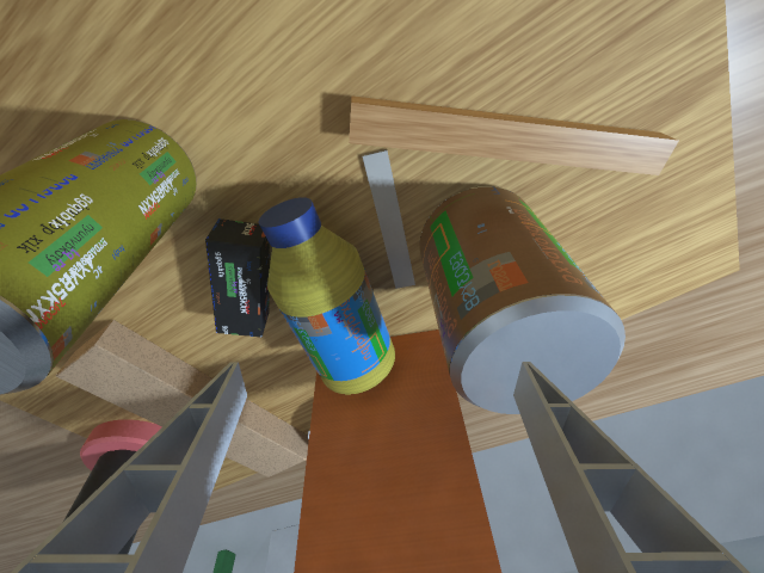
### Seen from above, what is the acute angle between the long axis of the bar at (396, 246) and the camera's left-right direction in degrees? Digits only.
78

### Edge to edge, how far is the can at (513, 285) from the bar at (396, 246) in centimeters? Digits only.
0.7

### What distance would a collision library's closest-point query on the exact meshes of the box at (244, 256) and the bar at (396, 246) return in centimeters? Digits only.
6.7

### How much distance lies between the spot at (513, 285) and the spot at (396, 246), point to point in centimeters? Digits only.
10.7

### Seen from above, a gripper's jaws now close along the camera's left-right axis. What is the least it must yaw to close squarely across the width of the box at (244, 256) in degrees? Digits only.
14

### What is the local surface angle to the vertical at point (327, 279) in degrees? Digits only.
48

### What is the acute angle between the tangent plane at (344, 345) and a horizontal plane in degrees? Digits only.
13

